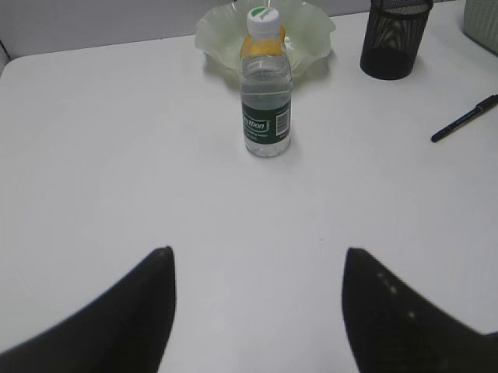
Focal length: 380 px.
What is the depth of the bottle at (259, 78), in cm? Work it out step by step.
True size ≈ 5.6 cm
Edge pixels: (240, 78), (292, 78)
Size in pixels = 292 - 240 = 52 px
Distance from the camera = focal length · true size / size in pixels = 380 · 5.6 / 52 = 40.9 cm
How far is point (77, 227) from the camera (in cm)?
42.4
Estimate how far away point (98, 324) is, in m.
0.08
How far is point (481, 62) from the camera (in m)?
0.59
